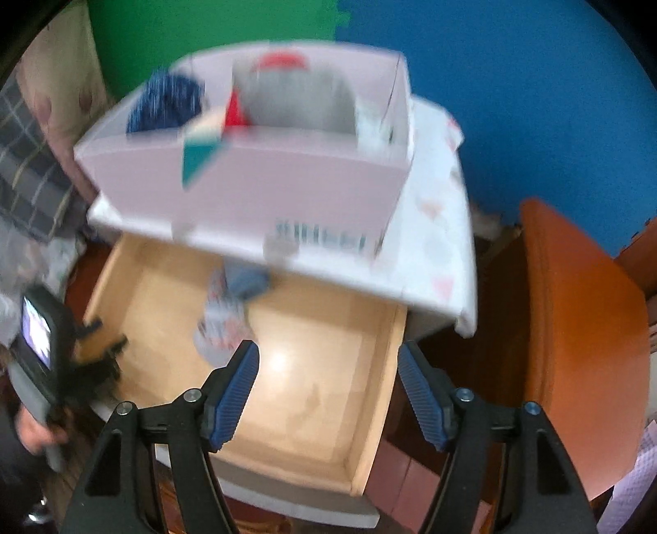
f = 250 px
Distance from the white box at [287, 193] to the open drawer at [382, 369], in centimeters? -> 19.8 centimeters
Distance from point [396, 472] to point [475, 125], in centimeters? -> 91.1 centimeters
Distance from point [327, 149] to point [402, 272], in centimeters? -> 12.7 centimeters
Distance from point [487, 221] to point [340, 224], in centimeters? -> 58.6 centimeters
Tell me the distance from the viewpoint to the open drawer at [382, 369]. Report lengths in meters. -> 0.253 meters
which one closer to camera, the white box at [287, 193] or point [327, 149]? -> point [327, 149]
